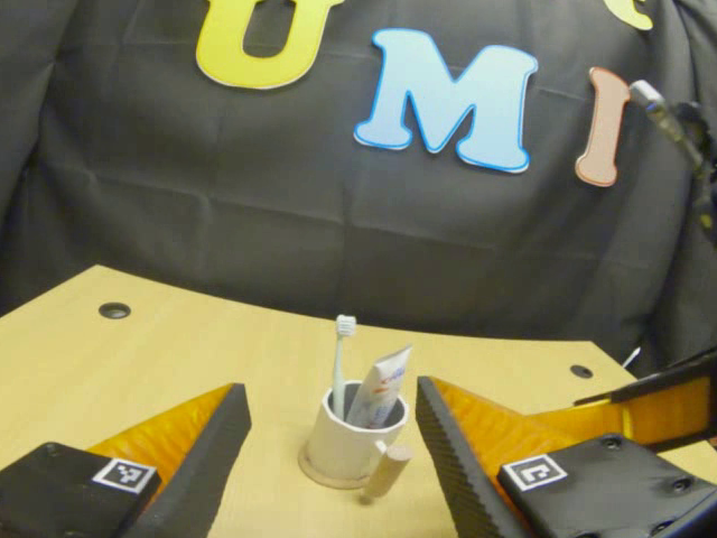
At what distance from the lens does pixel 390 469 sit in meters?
0.294

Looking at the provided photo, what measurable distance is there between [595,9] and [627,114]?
401 mm

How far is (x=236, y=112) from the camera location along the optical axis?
2.336ft

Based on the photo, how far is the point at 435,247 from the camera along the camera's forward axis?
854 mm

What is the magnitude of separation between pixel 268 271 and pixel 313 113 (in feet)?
1.420

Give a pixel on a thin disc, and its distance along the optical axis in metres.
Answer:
[317, 475], 0.347 metres

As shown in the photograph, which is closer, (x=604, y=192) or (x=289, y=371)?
(x=289, y=371)

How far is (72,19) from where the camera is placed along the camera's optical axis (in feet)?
1.760

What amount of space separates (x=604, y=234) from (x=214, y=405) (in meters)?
1.054

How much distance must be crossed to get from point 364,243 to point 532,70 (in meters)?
0.682

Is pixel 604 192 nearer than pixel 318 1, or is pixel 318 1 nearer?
pixel 318 1

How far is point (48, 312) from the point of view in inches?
17.42

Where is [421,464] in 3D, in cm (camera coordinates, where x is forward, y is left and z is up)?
(39.7, -8.5, -29.1)

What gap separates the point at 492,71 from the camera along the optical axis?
2.346ft

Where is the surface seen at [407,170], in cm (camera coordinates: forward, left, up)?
(79.0, -11.5, 25.3)

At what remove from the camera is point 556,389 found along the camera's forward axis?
2.102 ft

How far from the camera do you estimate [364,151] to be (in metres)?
0.768
